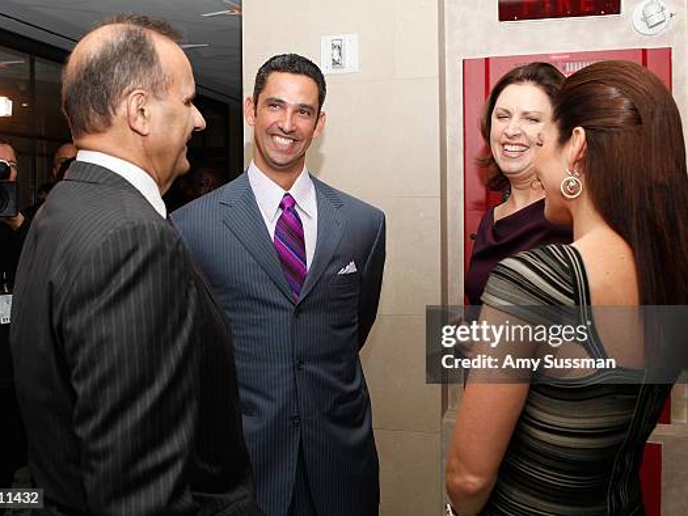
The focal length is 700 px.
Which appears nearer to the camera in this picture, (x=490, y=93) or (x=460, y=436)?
(x=460, y=436)

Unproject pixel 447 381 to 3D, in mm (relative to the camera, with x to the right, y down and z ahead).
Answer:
(360, 430, 2427)

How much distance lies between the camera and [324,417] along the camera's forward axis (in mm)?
1677

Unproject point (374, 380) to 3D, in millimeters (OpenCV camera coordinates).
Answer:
(106, 431, 2460)

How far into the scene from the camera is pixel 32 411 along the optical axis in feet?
3.17

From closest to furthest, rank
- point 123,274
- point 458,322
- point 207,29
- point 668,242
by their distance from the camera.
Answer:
point 123,274, point 668,242, point 458,322, point 207,29

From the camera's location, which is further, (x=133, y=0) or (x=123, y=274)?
(x=133, y=0)

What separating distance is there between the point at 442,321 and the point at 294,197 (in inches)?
32.8

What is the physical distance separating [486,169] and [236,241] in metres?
0.92

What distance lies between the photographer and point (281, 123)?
71.3 inches

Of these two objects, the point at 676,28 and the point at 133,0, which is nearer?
the point at 676,28

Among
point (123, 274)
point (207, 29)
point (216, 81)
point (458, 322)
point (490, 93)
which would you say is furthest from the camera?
point (207, 29)

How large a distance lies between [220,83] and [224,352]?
7.70 ft

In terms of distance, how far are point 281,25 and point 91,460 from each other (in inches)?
76.9

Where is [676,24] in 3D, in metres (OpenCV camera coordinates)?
(1.00, -0.70, 2.09)

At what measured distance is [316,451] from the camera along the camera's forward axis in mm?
1659

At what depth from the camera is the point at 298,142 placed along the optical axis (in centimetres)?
181

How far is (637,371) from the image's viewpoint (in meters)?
1.02

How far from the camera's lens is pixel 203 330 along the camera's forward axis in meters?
0.97

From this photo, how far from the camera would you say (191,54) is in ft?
13.2

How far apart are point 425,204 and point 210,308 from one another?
148 cm

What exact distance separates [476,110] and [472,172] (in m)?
0.20

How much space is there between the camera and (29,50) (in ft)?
13.1
